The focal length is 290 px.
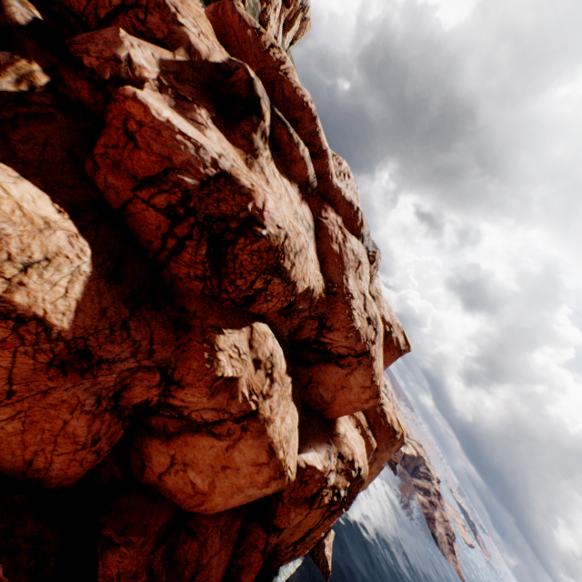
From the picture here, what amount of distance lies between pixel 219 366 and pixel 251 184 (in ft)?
42.8

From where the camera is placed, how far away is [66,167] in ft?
54.5

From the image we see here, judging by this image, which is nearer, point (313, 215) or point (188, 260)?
point (188, 260)

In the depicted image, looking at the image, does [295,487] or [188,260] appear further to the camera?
[295,487]

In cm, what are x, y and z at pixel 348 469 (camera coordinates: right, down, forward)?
(642, 1988, 3238)

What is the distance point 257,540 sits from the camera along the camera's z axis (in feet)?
90.5

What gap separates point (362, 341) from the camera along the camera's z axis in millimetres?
31594

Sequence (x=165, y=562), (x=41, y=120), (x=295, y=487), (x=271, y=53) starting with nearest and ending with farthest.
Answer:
(x=41, y=120), (x=165, y=562), (x=295, y=487), (x=271, y=53)

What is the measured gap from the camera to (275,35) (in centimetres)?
7906

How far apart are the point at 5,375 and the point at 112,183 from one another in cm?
1163

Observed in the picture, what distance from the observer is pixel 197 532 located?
22969 millimetres

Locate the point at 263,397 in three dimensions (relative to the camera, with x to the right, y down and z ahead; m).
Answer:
(-2.14, 8.23, 22.42)

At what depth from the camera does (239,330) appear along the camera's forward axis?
2230 centimetres

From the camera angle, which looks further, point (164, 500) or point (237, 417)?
point (164, 500)

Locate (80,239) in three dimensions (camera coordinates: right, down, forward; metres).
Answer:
(-10.38, -2.53, 14.35)

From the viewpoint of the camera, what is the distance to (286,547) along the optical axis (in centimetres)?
3269

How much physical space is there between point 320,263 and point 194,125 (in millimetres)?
16770

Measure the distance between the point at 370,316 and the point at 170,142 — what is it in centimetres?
2590

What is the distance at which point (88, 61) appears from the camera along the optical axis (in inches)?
714

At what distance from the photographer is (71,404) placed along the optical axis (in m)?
16.4

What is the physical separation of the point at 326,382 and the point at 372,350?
6401 millimetres

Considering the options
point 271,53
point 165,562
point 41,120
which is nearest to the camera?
point 41,120

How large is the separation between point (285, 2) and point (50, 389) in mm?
103738
